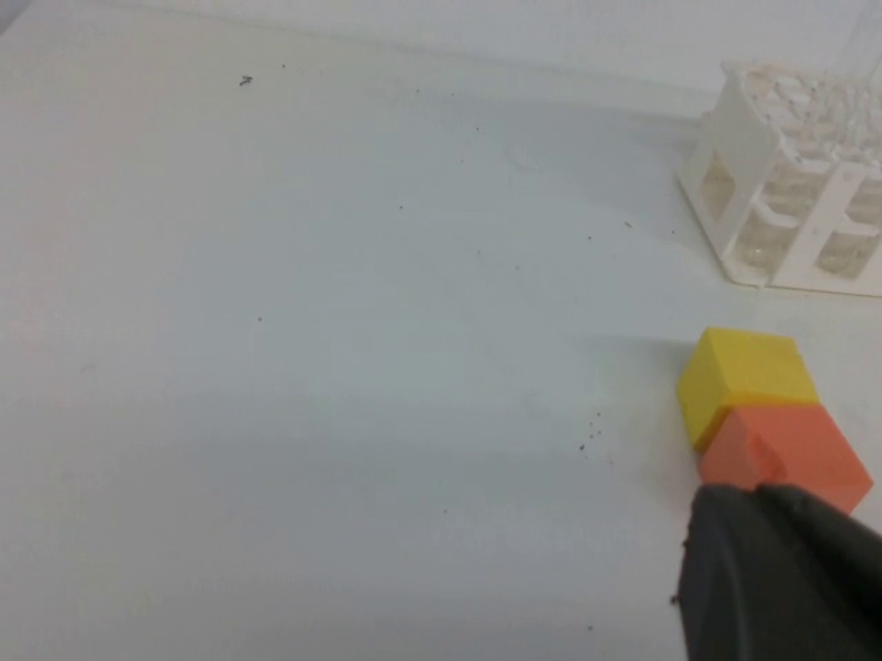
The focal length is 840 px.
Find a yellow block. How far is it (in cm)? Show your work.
Position in the image: (736, 368)
Edges: (679, 400), (797, 350)
Apparent size = sqrt((797 - 679)^2 + (400 - 350)^2) = 128 px
Real size ≈ 4.9 cm
Depth = focal length * real size / apparent size = 840 * 4.9 / 128 = 32.2 cm
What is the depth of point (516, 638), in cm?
25.6
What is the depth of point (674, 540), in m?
0.29
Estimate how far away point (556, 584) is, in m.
0.27
